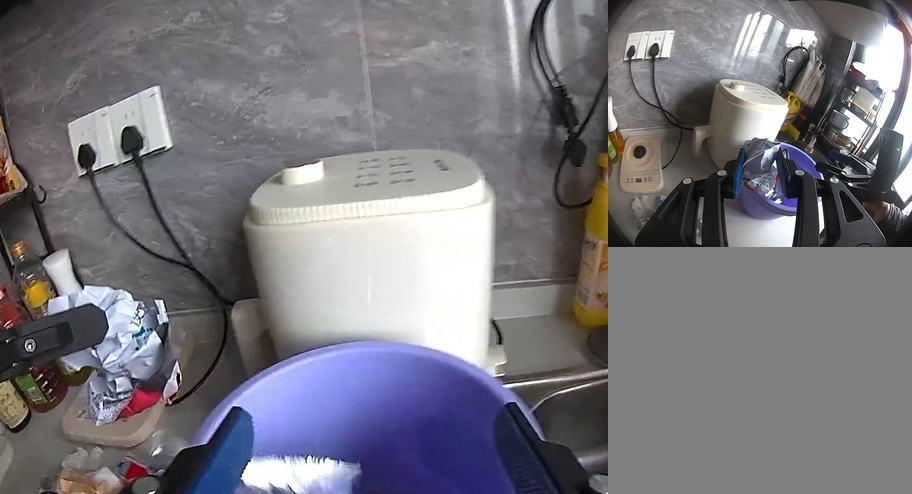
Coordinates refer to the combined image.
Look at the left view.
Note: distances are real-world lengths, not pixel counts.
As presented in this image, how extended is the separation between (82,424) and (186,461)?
1.524 ft

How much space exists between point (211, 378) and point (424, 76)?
1.543ft

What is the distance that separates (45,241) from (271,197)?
0.50m

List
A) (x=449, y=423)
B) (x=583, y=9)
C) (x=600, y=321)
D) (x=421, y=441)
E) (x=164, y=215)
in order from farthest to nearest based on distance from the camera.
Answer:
(x=164, y=215)
(x=600, y=321)
(x=583, y=9)
(x=421, y=441)
(x=449, y=423)

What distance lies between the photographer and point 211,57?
43.0 cm

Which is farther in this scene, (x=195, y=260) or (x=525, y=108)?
(x=195, y=260)

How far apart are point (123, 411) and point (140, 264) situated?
449mm

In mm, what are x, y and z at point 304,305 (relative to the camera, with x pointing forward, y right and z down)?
(280, 0, 43)

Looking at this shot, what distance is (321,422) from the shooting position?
258 mm

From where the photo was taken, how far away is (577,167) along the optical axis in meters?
0.37

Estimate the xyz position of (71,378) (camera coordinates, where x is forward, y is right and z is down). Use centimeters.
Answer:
(54.0, -40.5, 19.8)

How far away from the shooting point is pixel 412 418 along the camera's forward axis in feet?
0.81

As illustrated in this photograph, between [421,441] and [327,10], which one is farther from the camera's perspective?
[327,10]

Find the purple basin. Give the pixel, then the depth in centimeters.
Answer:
(310,378), 24.9 centimeters

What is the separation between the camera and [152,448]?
0.40 m

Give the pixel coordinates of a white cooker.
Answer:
(374, 251)

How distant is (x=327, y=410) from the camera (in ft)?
0.84

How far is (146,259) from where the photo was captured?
56.1 centimetres

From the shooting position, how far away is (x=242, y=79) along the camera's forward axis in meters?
0.44
